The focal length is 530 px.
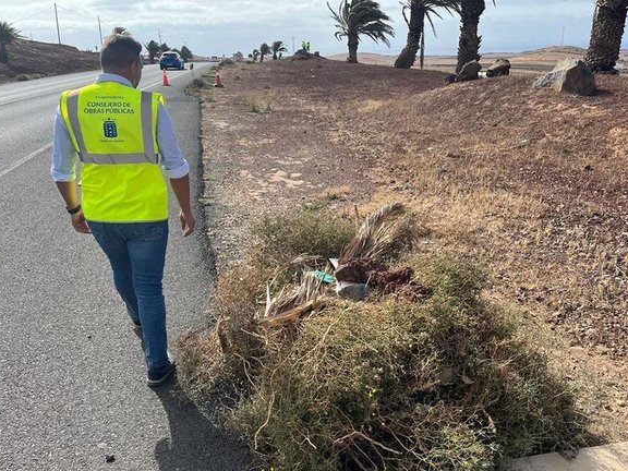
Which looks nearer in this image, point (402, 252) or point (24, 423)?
point (24, 423)

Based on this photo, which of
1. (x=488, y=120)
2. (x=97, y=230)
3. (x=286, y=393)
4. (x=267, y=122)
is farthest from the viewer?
(x=267, y=122)

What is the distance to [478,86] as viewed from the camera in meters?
13.2

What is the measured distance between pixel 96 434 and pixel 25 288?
2.14 metres

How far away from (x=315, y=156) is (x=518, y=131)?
3699 mm

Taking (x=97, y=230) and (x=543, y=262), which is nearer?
(x=97, y=230)

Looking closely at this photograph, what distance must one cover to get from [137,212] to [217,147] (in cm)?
807

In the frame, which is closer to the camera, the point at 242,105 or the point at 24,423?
the point at 24,423

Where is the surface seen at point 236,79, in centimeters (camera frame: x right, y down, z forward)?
(-433, -870, 2977)

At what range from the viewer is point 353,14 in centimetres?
3518

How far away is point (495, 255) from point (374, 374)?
297 centimetres

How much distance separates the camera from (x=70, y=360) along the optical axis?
135 inches

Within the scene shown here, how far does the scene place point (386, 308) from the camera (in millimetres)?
2884

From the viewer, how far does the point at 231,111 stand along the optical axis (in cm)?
1647

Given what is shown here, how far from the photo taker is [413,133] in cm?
1126

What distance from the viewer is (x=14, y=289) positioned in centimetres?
441

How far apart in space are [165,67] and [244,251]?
43196mm

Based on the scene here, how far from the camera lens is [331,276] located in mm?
3512

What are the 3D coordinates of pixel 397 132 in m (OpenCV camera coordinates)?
(1.83, -2.26, 11.67)

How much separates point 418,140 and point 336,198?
163 inches

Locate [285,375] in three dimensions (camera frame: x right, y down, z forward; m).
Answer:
(-0.14, 0.67, 2.55)

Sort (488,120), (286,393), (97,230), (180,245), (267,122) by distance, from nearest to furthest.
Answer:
(286,393)
(97,230)
(180,245)
(488,120)
(267,122)

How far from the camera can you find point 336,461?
2.35 meters
